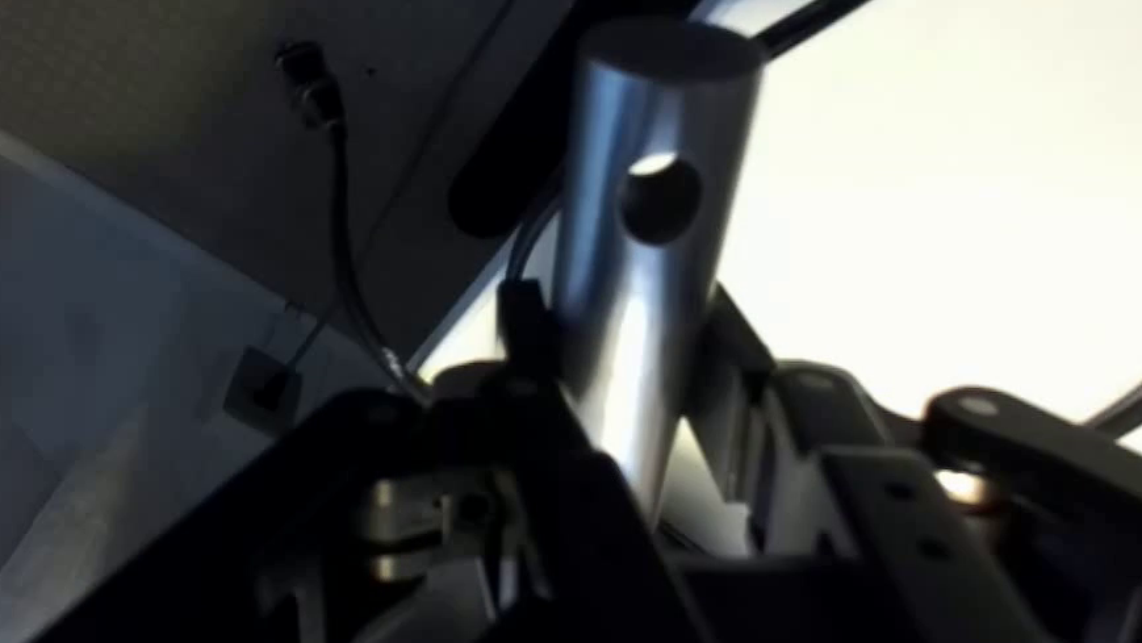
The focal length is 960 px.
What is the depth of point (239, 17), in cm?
100.3
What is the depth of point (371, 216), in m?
1.08
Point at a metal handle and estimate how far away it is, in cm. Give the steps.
Pixel: (659, 150)
Opposite edges: (556, 241), (715, 278)
Apparent size = √((715 - 556)² + (278 - 241)²) = 163 px
Real size ≈ 2.4 cm
Depth = focal length · real size / apparent size = 960 · 2.4 / 163 = 14.1 cm
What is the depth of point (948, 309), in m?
0.26
